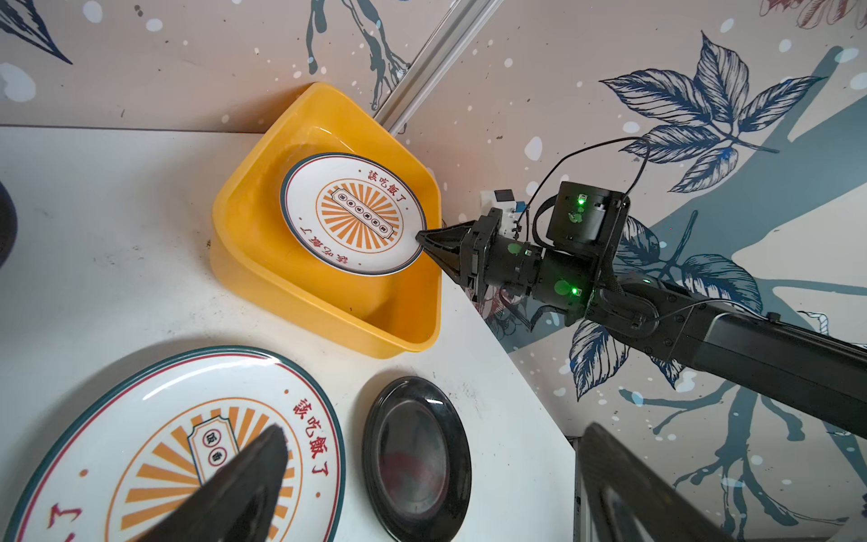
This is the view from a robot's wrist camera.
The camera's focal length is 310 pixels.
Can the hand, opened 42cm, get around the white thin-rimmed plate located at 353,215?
yes

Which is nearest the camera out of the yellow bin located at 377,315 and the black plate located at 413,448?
the black plate

